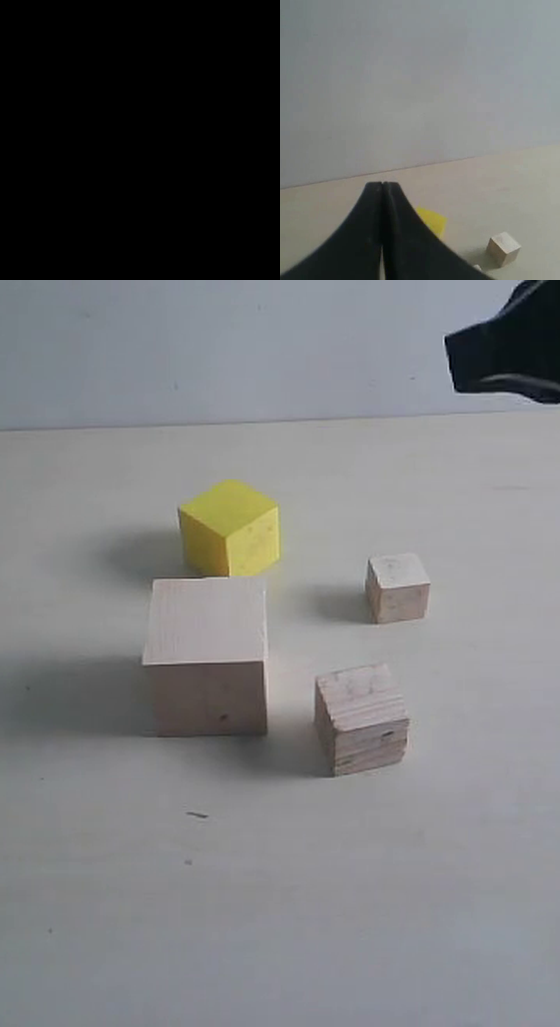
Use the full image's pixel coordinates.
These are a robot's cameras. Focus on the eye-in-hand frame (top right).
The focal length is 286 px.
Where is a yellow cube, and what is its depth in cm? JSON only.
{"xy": [432, 222], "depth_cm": 53.9}
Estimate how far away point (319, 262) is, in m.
0.064
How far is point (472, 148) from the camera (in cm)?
81.8
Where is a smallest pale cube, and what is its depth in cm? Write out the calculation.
Pixel: (504, 249)
Opposite edges: (491, 237), (514, 259)
Size in the image = √((514 − 491)² + (259 − 237)²) = 32 px
Real size ≈ 5.7 cm
Distance from the camera = focal length × real size ÷ size in the image = 286 × 5.7 ÷ 32 = 50.9 cm
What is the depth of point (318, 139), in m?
0.634
